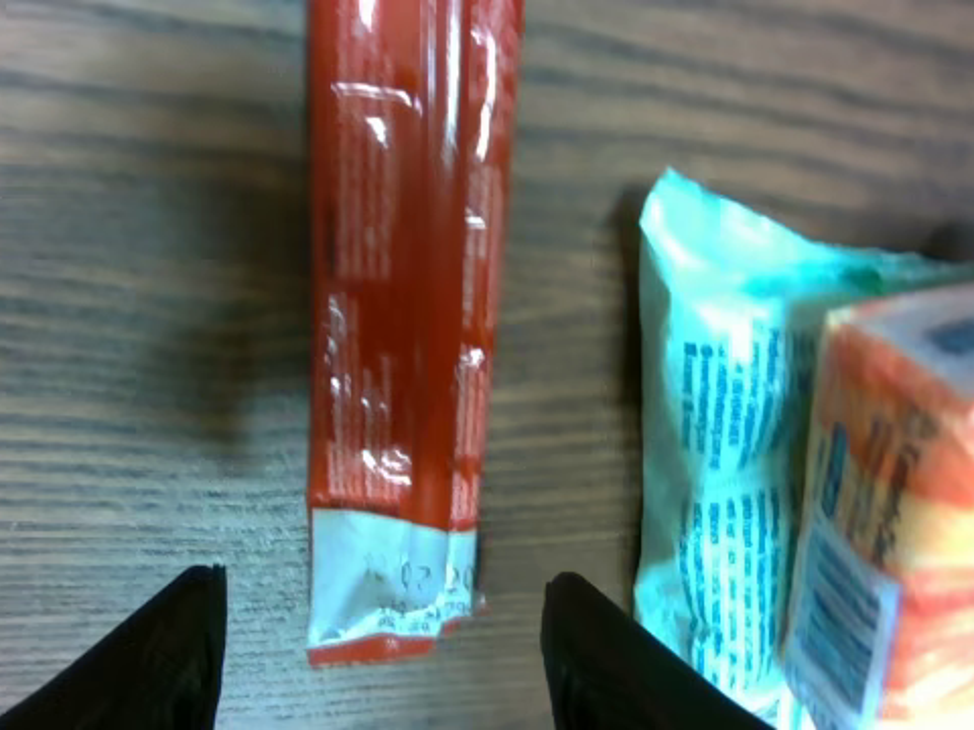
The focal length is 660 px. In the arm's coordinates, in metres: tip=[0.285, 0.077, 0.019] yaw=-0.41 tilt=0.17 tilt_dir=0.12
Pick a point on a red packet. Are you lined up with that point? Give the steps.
Red packet: pixel (410, 57)
Spot straight below the gripper: (375, 543)
Error right in the image ≈ 0.004 m
Error up in the image ≈ 0.074 m
Image right, in the arm's axes = (cos(yaw), sin(yaw)) = (cos(-0.41), sin(-0.41)) = (0.917, -0.399)
Image up, in the arm's axes = (-sin(yaw), cos(yaw)) = (0.399, 0.917)
Move = error right · image right + error up · image up = 0.004 · (0.917, -0.399) + 0.074 · (0.399, 0.917) = (0.033, 0.066) m
Goal = tip + move = (0.285, 0.077) + (0.033, 0.066) = (0.318, 0.143) m
Length of the move = √(0.033² + 0.066²) = 0.074 m
Lined up (within 0.02 m)? 0.074 ≥ 0.02, so no
